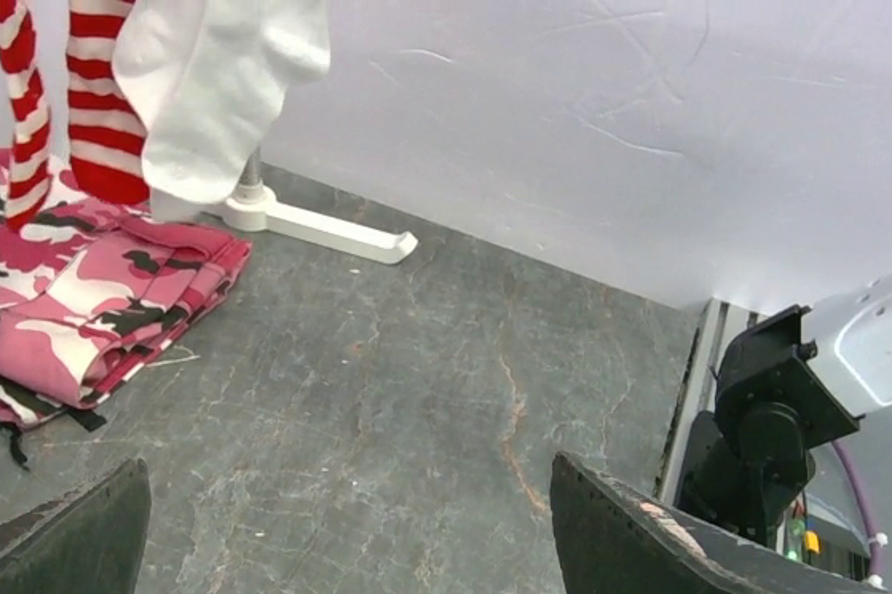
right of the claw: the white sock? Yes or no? no
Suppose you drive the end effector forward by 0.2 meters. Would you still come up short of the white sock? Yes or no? yes
